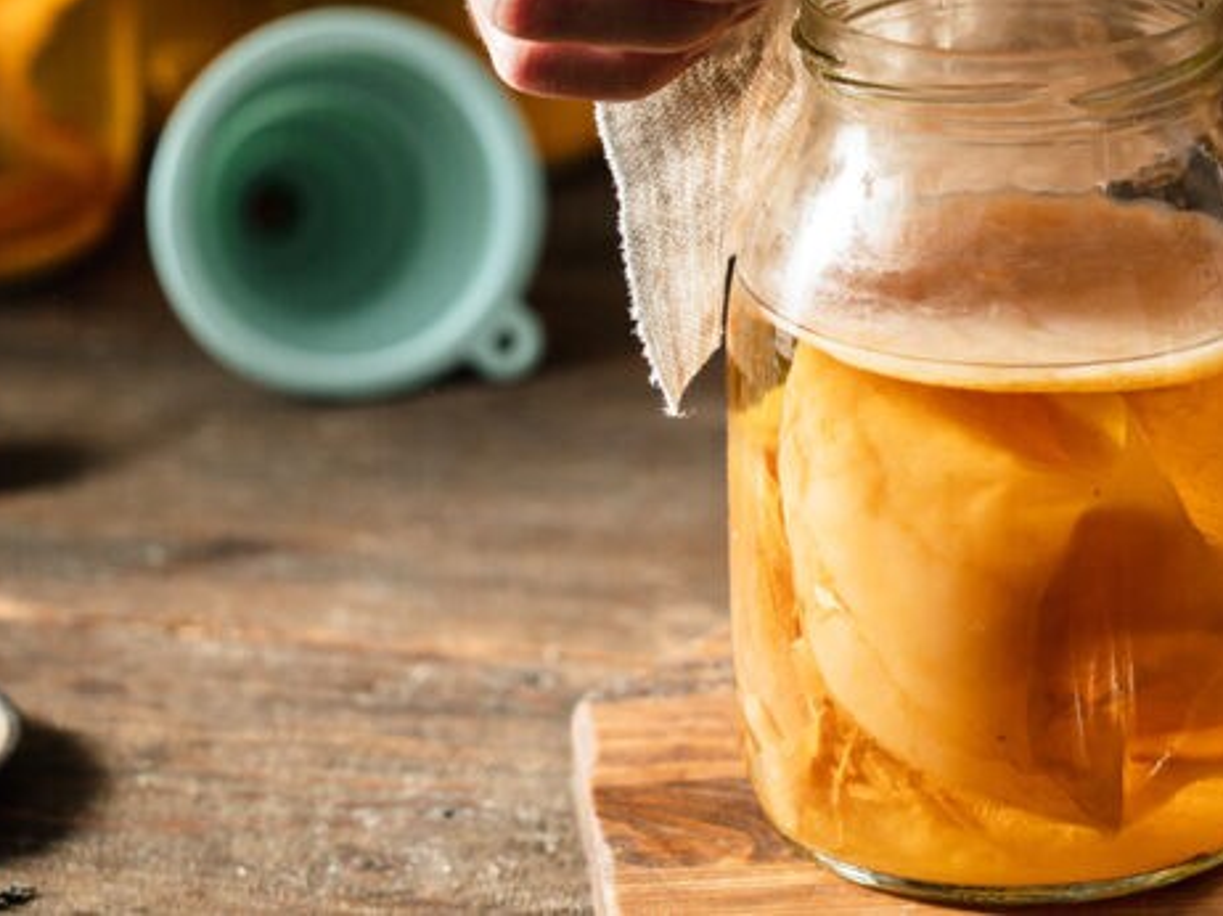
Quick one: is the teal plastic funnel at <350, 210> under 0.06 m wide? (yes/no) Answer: no
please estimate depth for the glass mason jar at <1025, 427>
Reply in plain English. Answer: Close to 0.906 m.
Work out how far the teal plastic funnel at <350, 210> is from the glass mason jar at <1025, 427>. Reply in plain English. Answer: ~0.351 m
